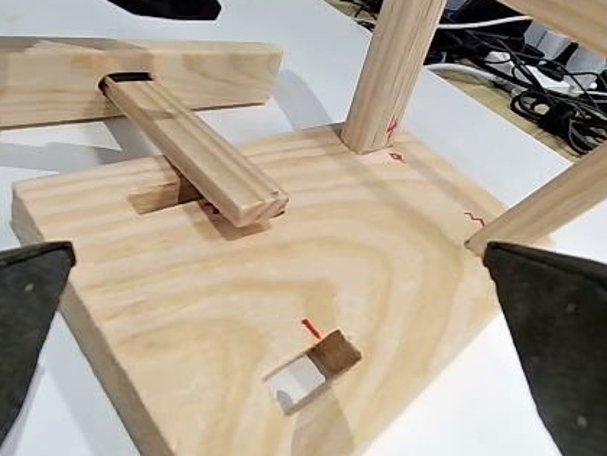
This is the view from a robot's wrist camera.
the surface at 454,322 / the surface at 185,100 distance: 8in
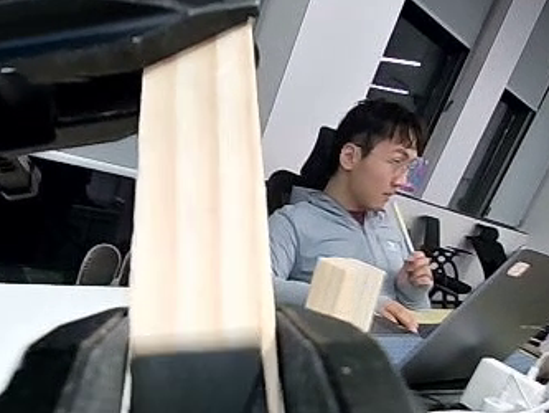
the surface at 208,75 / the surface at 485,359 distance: 28in
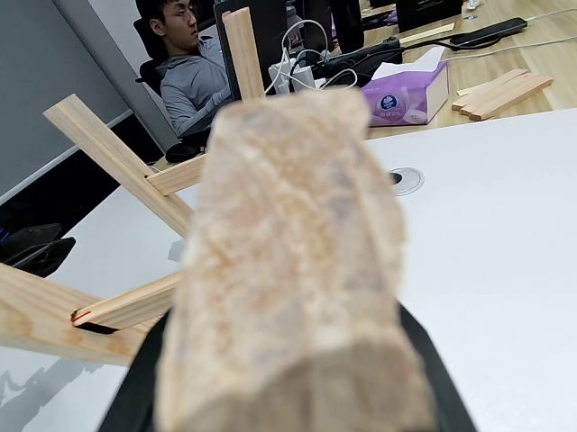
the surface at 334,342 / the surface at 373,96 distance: 20in
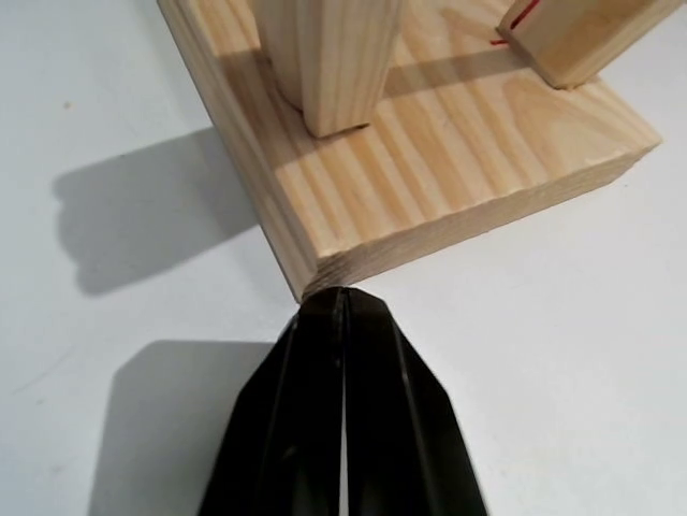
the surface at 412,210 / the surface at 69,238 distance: 4in
